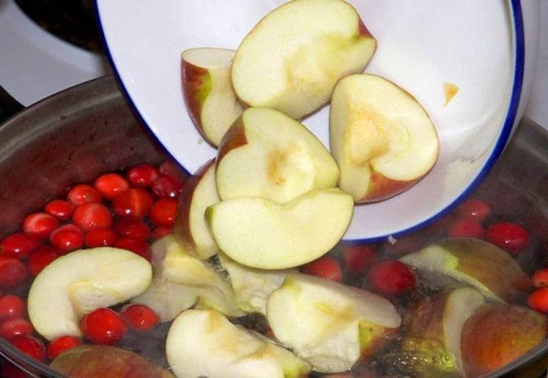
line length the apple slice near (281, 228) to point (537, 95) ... 0.22 m.
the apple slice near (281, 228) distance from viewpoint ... 0.67 m.
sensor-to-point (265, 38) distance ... 0.69 m.
